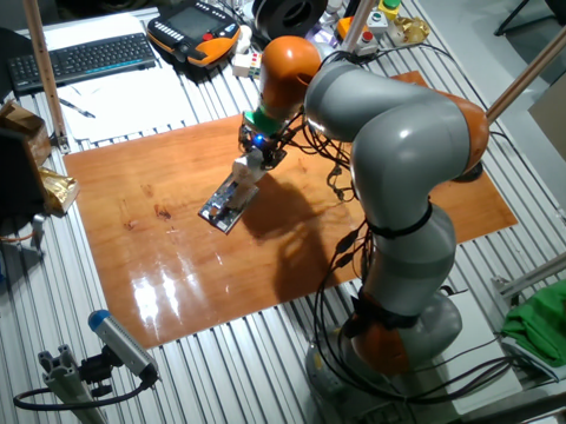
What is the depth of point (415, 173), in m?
0.774
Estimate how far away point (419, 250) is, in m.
0.858
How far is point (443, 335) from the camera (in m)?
0.974
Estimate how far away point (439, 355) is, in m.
0.966
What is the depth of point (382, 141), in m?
0.776
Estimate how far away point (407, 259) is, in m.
0.875
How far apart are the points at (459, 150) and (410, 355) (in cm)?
38.3
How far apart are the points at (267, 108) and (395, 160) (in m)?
0.487
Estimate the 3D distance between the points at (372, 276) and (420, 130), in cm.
29.5
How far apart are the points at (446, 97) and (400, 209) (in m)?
0.190
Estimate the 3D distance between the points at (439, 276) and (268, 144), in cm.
57.1
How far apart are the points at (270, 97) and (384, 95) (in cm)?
31.5
